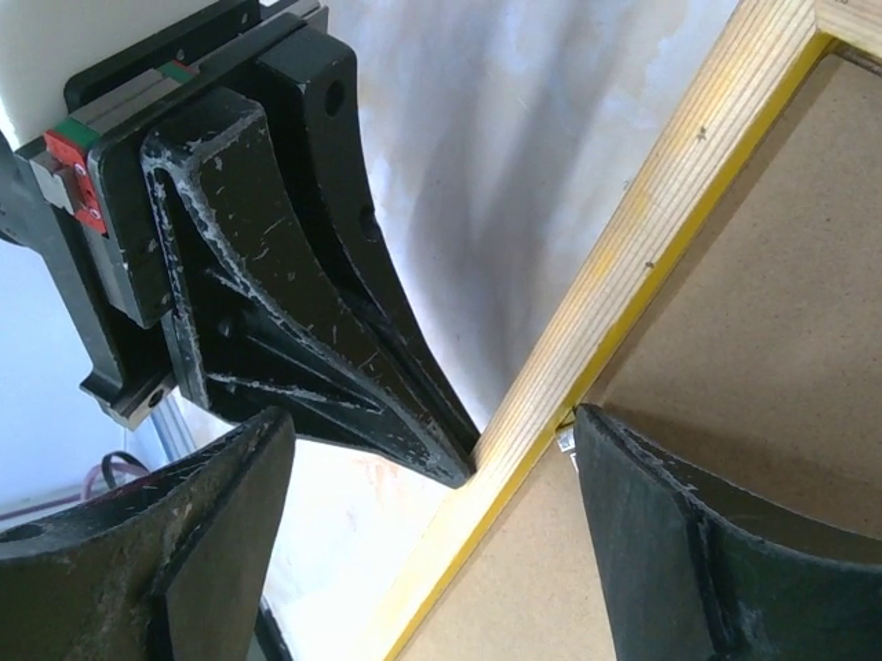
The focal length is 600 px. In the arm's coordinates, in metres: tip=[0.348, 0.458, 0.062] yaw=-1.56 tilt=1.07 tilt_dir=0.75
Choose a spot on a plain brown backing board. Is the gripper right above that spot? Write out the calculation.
Plain brown backing board: at (820, 368)
Spot straight below the gripper: (541, 391)
Offset right in the image ~ 0.073 m
Offset up in the image ~ 0.020 m
Image right, in the arm's axes = (cos(yaw), sin(yaw)) = (cos(-1.56), sin(-1.56)) = (0.011, -1.000)
Image up, in the arm's axes = (-sin(yaw), cos(yaw)) = (1.000, 0.011)
Move = offset right * image right + offset up * image up = 0.073 * (0.011, -1.000) + 0.020 * (1.000, 0.011) = (0.021, -0.073) m
Goal = tip + move = (0.348, 0.458) + (0.021, -0.073) = (0.369, 0.385) m
Distance to move = sqrt(0.021**2 + (-0.073)**2) = 0.076 m
Lined up (within 0.02 m)? 0.076 >= 0.02, so no
